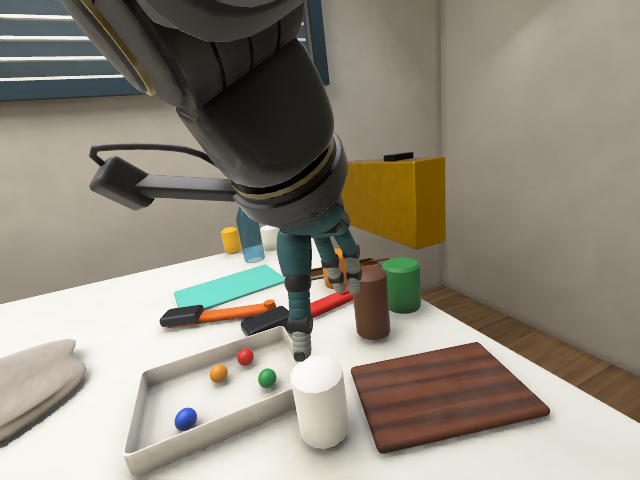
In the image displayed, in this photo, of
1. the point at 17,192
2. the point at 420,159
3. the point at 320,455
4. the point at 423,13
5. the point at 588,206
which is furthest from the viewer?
the point at 423,13

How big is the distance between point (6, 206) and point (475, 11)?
2303 mm

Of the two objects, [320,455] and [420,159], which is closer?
[320,455]

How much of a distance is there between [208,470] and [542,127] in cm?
172.1

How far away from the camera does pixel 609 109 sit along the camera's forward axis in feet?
3.761

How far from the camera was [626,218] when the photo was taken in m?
1.171

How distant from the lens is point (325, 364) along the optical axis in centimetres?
32.9

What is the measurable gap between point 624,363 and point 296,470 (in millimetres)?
1664

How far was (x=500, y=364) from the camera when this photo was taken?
1.319 feet

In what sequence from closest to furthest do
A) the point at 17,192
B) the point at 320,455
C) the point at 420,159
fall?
the point at 320,455
the point at 420,159
the point at 17,192

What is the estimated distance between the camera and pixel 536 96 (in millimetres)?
1367

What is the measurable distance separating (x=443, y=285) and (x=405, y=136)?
1.103 m

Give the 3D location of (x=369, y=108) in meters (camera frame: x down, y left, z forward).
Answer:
(-0.737, -0.277, 1.688)

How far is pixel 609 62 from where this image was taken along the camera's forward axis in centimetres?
111.7

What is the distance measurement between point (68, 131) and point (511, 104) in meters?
1.978

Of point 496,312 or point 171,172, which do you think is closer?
point 171,172

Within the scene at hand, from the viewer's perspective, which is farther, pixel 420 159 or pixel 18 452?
pixel 420 159

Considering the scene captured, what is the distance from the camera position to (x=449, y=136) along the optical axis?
1862 mm

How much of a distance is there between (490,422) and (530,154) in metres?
1.519

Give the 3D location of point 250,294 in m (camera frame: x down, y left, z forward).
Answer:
(0.132, 0.169, 0.732)

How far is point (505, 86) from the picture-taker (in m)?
1.484

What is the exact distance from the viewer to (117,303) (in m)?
0.781

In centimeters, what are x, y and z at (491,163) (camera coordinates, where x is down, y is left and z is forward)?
(-41.7, -93.6, 164.3)
